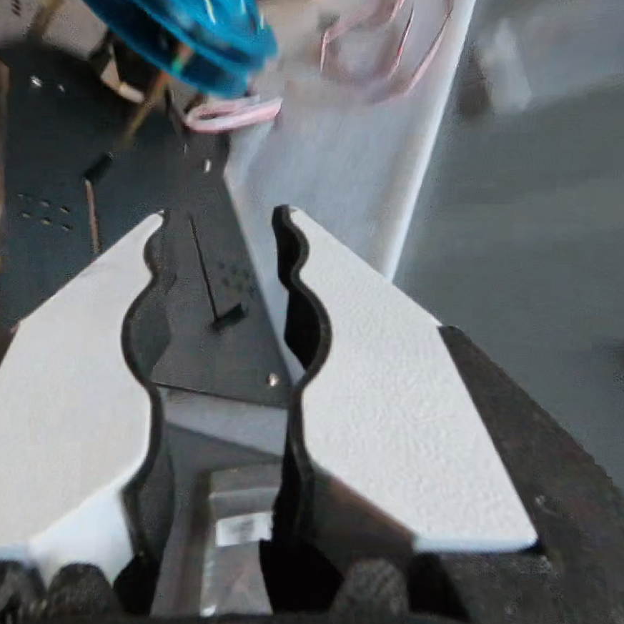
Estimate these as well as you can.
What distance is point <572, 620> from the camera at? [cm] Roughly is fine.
6cm.

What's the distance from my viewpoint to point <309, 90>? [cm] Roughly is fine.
34cm.

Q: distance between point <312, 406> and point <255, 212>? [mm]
244mm.

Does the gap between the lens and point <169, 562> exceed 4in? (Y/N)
Y.

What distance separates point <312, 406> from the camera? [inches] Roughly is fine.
3in.

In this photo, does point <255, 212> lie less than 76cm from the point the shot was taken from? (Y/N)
Y.

